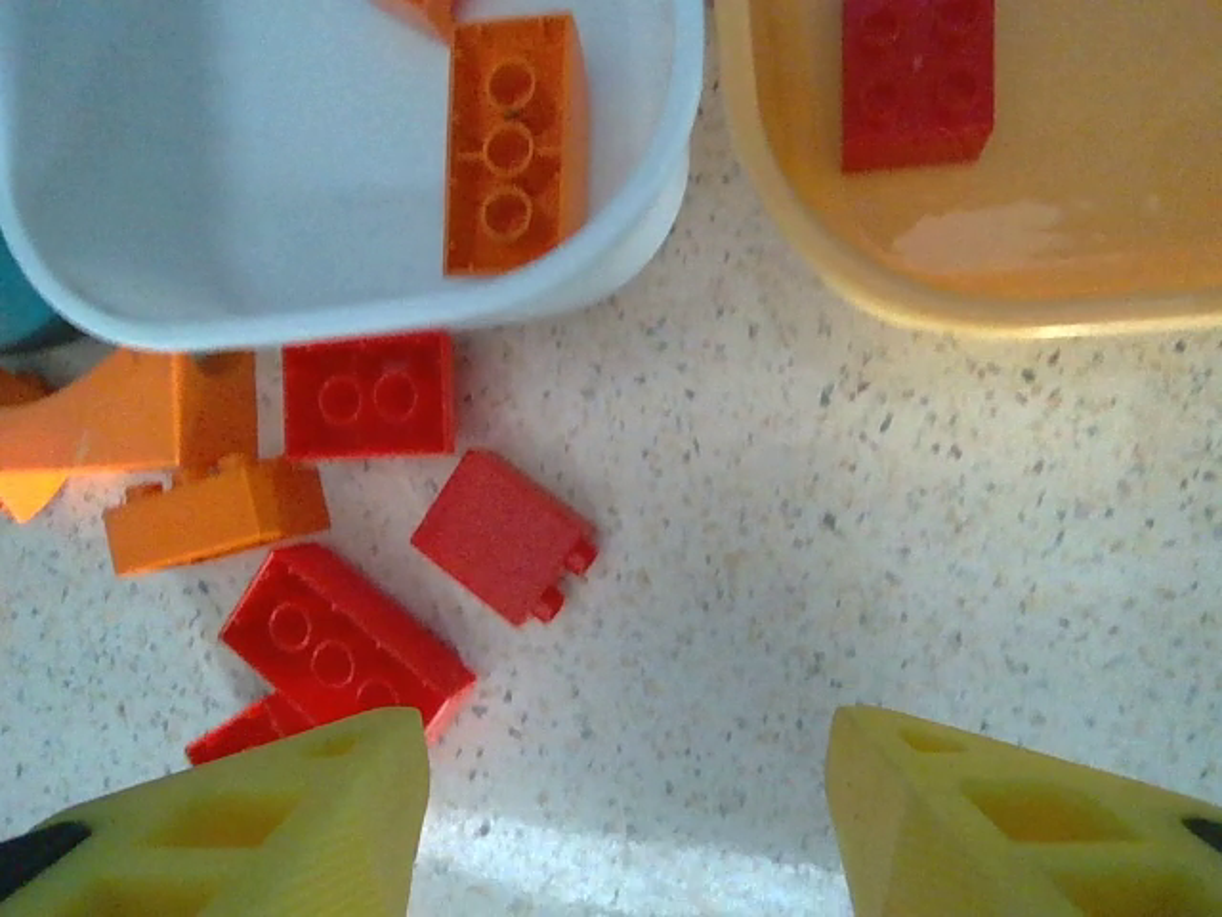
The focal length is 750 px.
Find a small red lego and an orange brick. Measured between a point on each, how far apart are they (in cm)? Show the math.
Small red lego: at (499, 533), depth: about 19.4 cm
Orange brick: at (520, 100), depth: about 18.6 cm
Difference in the image plane: about 10.9 cm
Depth difference = 19.4 - 18.6 = 0.8 cm
Total distance = sqrt(difference in the image plane^2 + depth difference^2) = sqrt(10.9^2 + 0.8^2) = 10.9 cm
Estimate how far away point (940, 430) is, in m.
0.185
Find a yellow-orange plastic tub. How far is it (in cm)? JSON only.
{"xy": [1083, 220], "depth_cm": 17.4}
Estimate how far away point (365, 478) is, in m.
0.220
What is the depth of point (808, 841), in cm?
19.2
